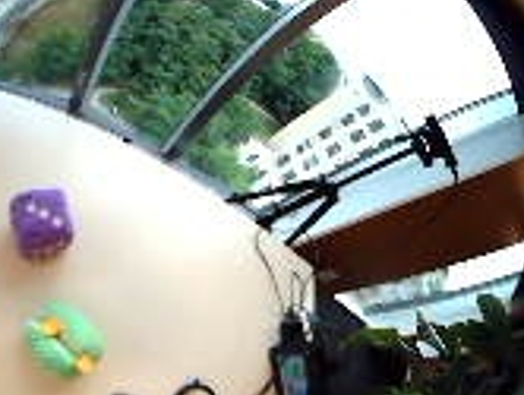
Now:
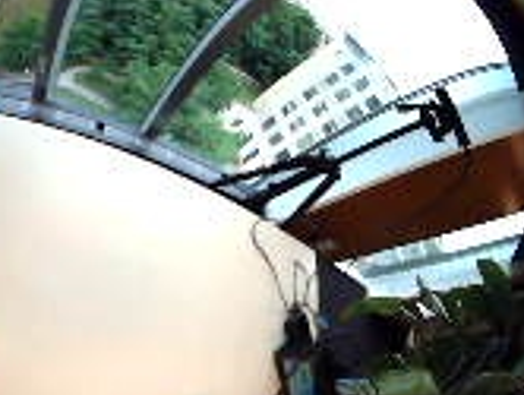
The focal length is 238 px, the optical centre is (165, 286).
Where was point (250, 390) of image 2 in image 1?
[246, 377]
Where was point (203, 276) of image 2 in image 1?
[208, 268]
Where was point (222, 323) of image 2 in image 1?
[222, 312]
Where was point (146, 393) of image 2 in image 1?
[149, 360]
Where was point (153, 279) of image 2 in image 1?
[164, 262]
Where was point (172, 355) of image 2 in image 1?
[175, 330]
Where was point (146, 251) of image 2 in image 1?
[161, 237]
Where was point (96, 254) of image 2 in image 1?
[118, 232]
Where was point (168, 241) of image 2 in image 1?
[180, 233]
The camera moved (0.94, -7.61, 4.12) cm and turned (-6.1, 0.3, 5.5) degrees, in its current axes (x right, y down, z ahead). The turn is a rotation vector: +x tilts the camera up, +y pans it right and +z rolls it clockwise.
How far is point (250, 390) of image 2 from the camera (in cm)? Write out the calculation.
Same point in image 1: (246, 377)
Lens distortion: too large to triangulate
Estimated depth ≈ 41.0 cm
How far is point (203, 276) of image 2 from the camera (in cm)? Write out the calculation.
Same point in image 1: (208, 268)
Lens distortion: small
Without the rotation = (208, 268) rotated by (6.1, -0.3, -5.5) degrees = (204, 238)
Disparity in y = 238 - 276 = -38 px
Pixels from centre = 238 - 286 = -48 px
Depth = (focal length * move down - pixels from centre * move ahead) / disparity = (238 * (-7.61) - (-48) * 4.12) / (-38) = (-1811.18 - (-197.76)) / (-38) = -1613.42 / (-38) = 42.5 cm
